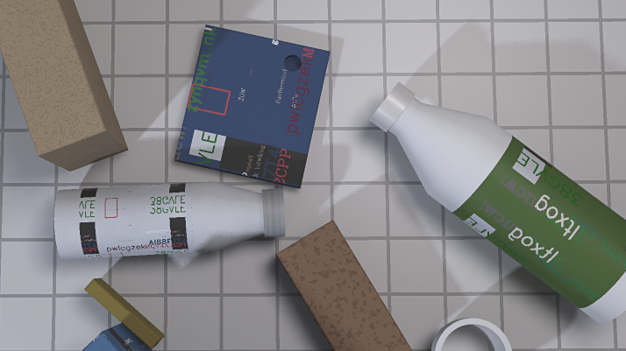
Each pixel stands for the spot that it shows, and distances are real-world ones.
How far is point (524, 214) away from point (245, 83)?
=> 0.19 m
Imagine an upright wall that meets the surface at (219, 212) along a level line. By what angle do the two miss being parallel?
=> 72°
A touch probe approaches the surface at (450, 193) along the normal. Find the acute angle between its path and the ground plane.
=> 33°
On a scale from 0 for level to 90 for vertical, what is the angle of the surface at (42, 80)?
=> 0°
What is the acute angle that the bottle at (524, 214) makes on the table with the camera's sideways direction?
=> 37°
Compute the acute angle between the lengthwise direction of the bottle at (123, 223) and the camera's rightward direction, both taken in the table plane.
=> 3°
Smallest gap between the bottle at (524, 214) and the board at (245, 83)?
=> 0.04 m
